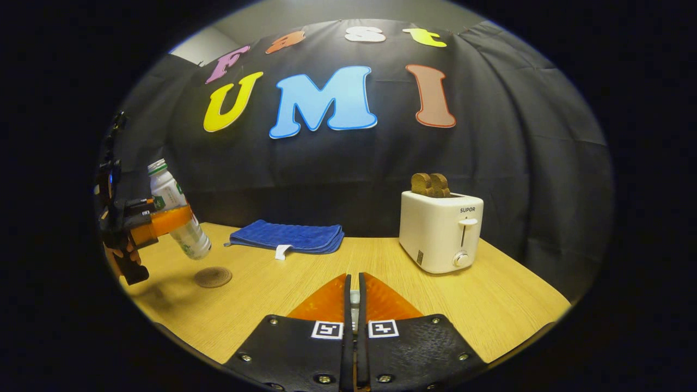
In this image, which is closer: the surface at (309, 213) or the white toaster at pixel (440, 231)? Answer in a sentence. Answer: Between the surface at (309, 213) and the white toaster at pixel (440, 231), the one that comes first in depth is the white toaster at pixel (440, 231).
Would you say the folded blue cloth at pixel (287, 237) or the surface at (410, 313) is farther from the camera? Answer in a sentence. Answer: Between the folded blue cloth at pixel (287, 237) and the surface at (410, 313), the more distant from the lens is the folded blue cloth at pixel (287, 237).
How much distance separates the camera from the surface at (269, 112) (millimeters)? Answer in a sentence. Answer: From where the picture was taken, the surface at (269, 112) is about 497 mm away.
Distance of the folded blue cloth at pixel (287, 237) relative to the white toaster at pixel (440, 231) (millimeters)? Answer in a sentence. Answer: A string stretched from the white toaster at pixel (440, 231) to the folded blue cloth at pixel (287, 237) would measure 390 mm.
